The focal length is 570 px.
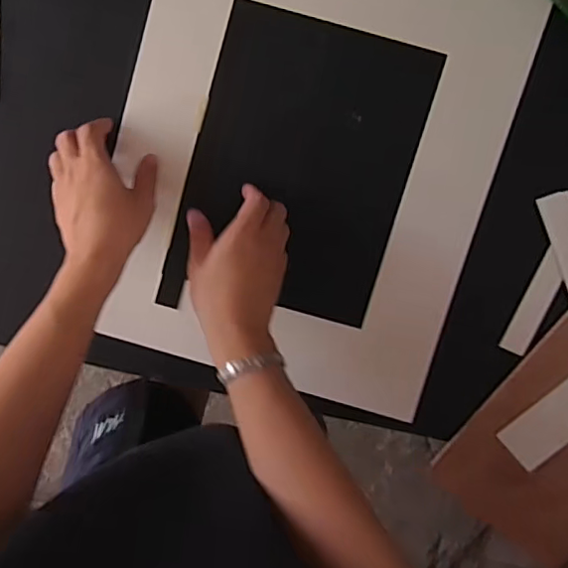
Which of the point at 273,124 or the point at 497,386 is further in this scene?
the point at 497,386

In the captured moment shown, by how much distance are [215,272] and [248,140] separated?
0.170 meters

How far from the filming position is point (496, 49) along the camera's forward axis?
55.1 centimetres

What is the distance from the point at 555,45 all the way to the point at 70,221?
478mm

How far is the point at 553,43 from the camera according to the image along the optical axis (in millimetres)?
539

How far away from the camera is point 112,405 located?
0.698 meters

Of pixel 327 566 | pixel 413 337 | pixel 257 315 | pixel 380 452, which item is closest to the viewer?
pixel 327 566

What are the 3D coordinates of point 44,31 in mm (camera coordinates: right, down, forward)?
(-251, -264, 543)

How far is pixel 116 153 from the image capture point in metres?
0.545

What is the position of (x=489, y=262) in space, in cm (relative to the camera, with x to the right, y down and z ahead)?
(20.1, -2.6, 59.2)

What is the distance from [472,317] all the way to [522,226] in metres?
0.103

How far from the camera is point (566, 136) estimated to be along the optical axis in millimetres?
565

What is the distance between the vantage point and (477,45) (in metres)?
0.554

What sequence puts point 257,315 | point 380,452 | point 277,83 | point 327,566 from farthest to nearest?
point 380,452 → point 277,83 → point 257,315 → point 327,566

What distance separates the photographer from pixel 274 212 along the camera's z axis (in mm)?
513

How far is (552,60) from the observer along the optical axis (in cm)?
54.1

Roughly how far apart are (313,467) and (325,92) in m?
0.342

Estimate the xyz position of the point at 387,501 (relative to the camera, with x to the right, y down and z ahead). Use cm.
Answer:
(23.9, 50.7, 149.1)

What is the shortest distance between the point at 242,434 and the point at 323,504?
0.074 m

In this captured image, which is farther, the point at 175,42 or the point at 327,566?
the point at 175,42

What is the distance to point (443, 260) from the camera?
23.53 inches

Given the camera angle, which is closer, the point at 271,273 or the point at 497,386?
the point at 271,273

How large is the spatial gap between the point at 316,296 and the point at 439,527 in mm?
1146
